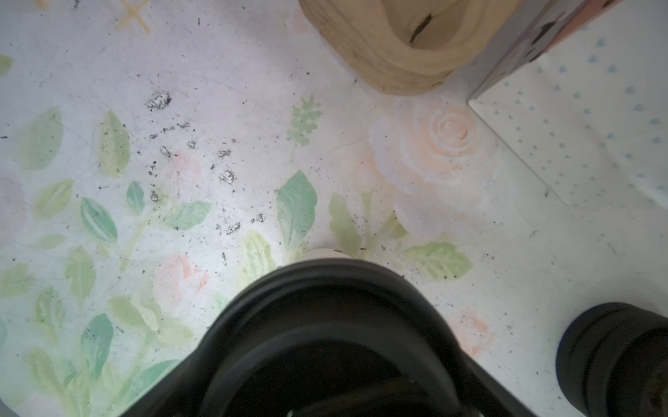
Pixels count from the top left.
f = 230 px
What's the depth of the point at (509, 387) in this frame (centimetres)? Number only.
=> 18.8
Distance of the point at (325, 94) from camera < 40 cm?
=> yes
How far does the point at (309, 82) lie from the point of view of this shot (centimetres)? Number only.
=> 17.2
The point at (217, 193) — depth (centimetres)? Number only.
=> 17.5
Find the distance between the point at (566, 139) and the camera. [centimetres] Number only.
=> 13.8
Quick sanity check: the point at (323, 89) more than 8 cm out from the camera?
=> yes
